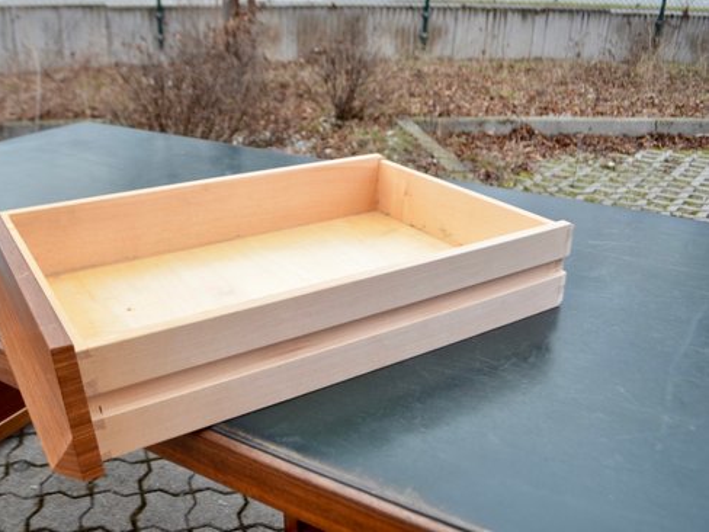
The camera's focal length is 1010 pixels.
The actual distance between the light wood tray seen at (x=244, y=295) and the point at (x=557, y=310) is close to 34.5 cm.
The 3D distance between the point at (x=201, y=444) and the point at (x=143, y=208) comes to 37.3 cm.
Seen from the camera, the point at (x=201, y=444) lies at a depth of 92.4 cm.
